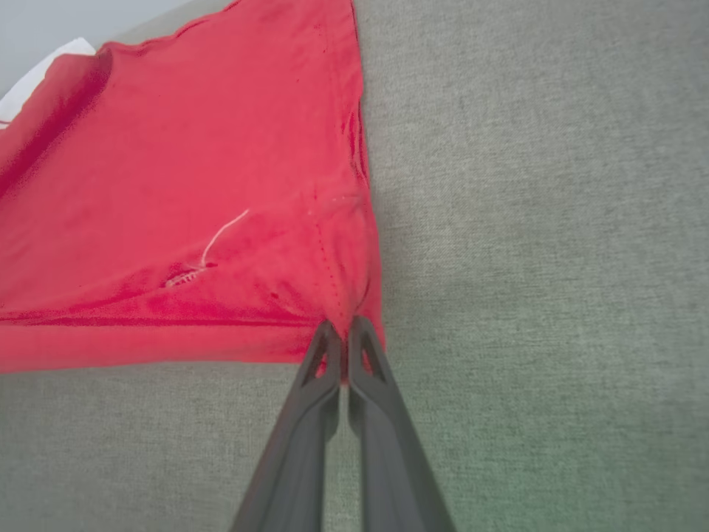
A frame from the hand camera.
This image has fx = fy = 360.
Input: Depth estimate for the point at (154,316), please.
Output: 17.1 cm
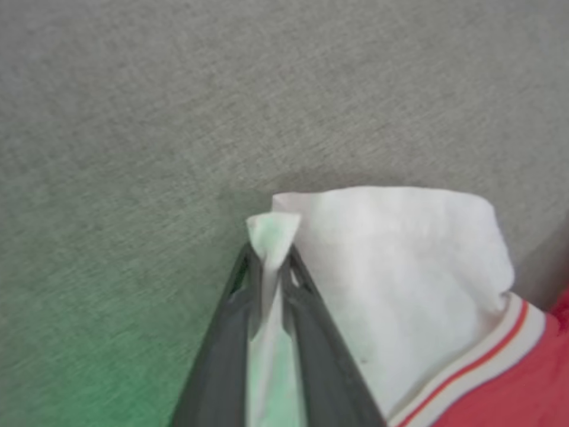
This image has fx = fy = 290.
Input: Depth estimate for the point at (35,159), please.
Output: 9.6 cm
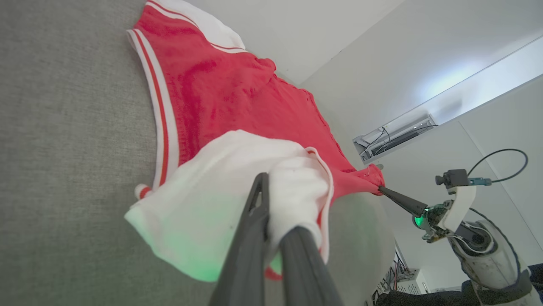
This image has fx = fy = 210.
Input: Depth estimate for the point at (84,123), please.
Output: 13.8 cm
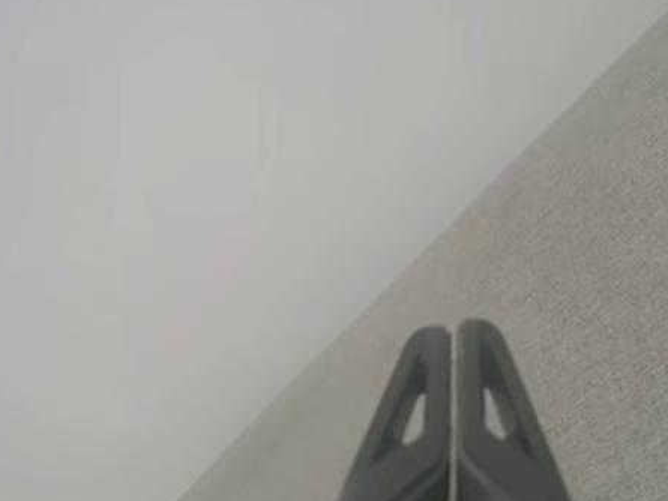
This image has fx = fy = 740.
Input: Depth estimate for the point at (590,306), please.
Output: 27.7 cm
